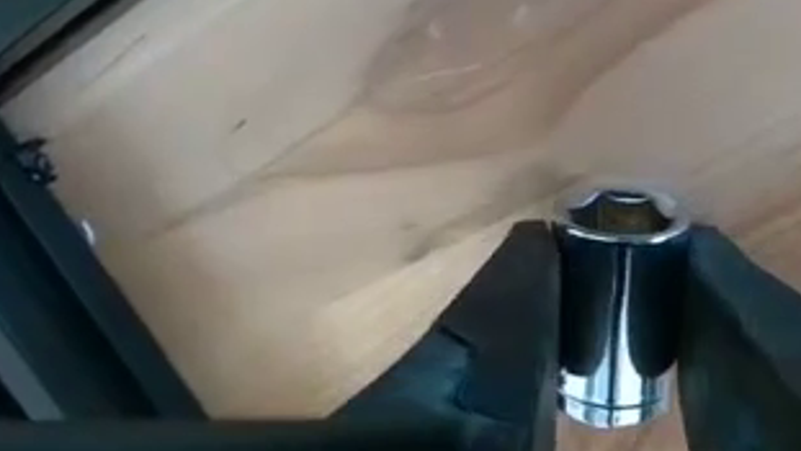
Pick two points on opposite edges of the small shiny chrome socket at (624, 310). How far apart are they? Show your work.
True size ≈ 2.7 cm
Endpoints: (622, 189), (626, 426)
Size in pixels = √((626 - 622)² + (426 - 189)²) = 237 px
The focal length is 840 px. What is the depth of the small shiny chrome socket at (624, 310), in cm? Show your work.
Depth = focal length × true size / size in pixels = 840 × 2.7 / 237 = 9.6 cm
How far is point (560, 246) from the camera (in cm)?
9.6
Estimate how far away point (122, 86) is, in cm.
11.7
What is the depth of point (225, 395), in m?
0.130
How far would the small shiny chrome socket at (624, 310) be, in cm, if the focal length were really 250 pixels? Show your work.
Depth = focal length × true size / size in pixels = 250 × 2.7 / 237 = 2.8 cm
